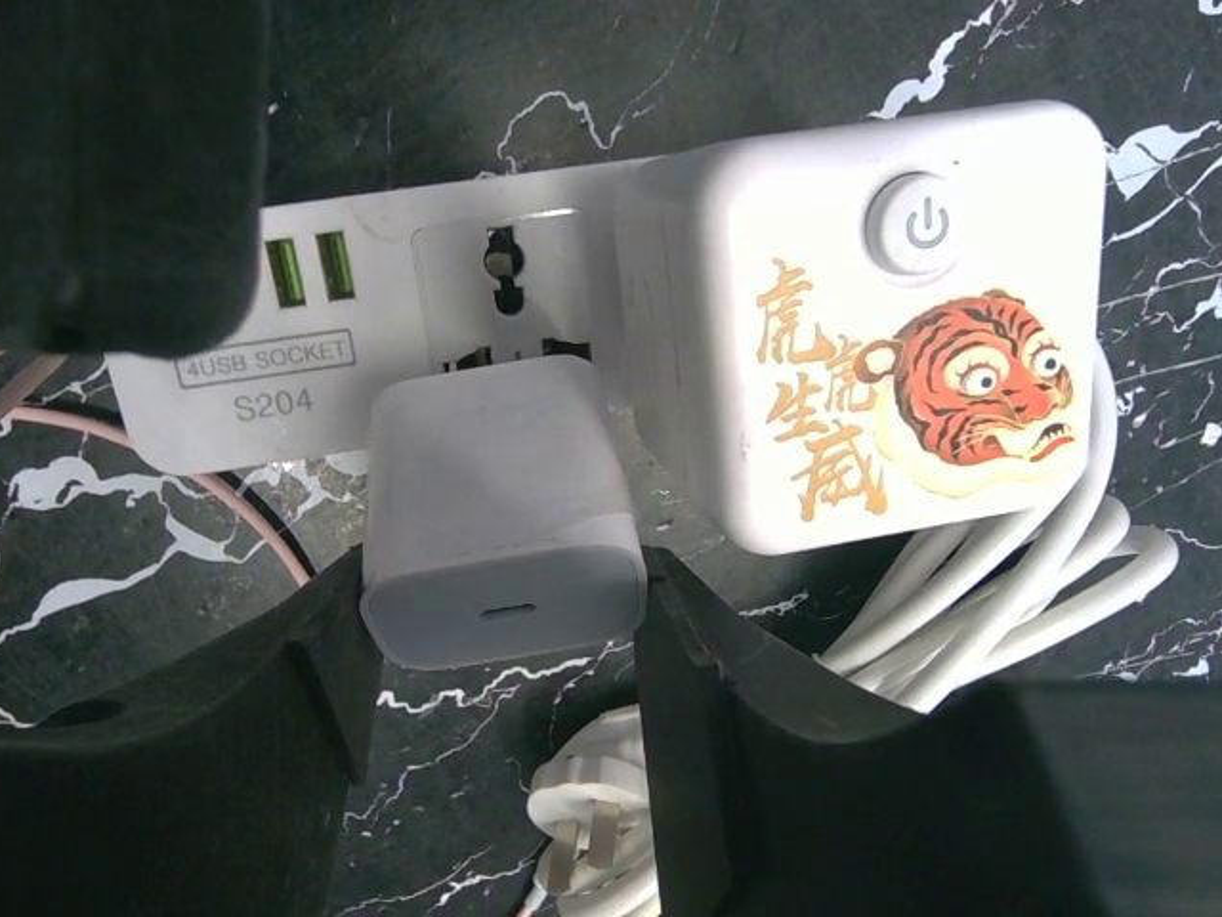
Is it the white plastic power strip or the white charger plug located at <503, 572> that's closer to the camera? the white charger plug
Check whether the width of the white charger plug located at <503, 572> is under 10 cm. yes
